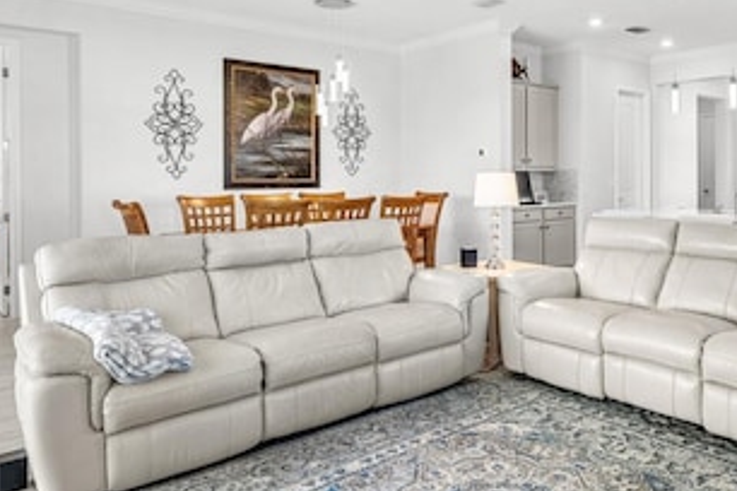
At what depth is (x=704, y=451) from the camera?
283cm

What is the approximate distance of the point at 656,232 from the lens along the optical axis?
3.83 m

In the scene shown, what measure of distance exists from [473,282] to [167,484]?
5.88 feet

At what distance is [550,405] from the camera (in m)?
3.52

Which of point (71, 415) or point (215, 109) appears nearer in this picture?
point (71, 415)

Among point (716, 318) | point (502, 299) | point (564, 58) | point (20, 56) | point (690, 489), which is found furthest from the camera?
point (564, 58)

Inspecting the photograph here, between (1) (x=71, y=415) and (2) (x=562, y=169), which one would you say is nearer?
(1) (x=71, y=415)

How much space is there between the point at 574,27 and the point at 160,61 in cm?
391

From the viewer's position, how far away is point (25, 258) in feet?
20.4

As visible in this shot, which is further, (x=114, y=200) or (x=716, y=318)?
(x=114, y=200)

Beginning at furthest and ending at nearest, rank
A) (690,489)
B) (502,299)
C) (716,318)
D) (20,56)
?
(20,56) > (502,299) > (716,318) > (690,489)

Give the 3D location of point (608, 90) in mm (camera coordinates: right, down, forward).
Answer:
(2842, -1835, 7537)

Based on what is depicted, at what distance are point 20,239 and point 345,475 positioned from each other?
427 centimetres

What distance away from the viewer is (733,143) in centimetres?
765

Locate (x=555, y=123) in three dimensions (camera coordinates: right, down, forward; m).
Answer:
(2.17, -1.40, 7.50)

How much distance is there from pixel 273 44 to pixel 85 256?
3920 mm

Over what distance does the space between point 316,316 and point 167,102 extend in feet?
11.2

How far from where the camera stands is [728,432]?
2821 mm

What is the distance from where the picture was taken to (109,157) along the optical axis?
632 cm

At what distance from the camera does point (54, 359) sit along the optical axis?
9.45ft

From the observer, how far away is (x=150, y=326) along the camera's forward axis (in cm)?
332

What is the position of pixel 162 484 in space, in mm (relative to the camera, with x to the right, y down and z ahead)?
(-762, 927, 3049)

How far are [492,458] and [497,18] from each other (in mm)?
4537
